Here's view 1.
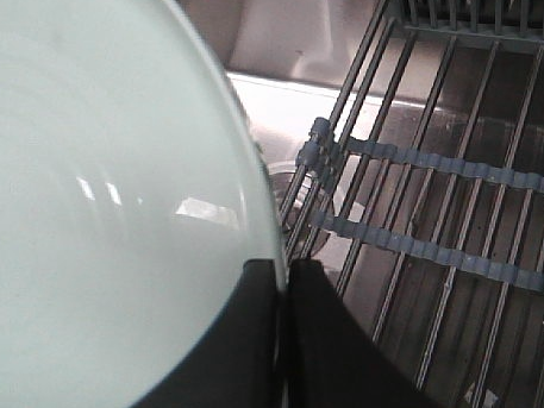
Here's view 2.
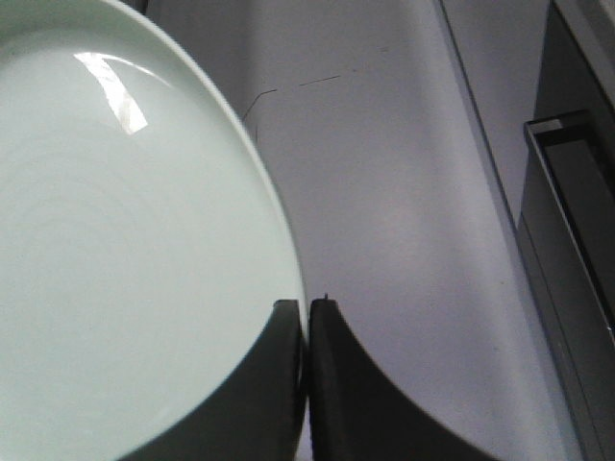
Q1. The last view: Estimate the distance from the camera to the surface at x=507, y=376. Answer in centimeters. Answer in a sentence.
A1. That's 106.2 centimeters.

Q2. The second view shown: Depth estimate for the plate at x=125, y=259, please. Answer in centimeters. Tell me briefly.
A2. 16.3 centimeters or so.

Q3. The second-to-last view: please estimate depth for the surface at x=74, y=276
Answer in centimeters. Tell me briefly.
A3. Roughly 15.8 centimeters from the viewpoint.

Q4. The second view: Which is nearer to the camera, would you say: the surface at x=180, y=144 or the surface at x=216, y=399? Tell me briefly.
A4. The surface at x=216, y=399, it seems.

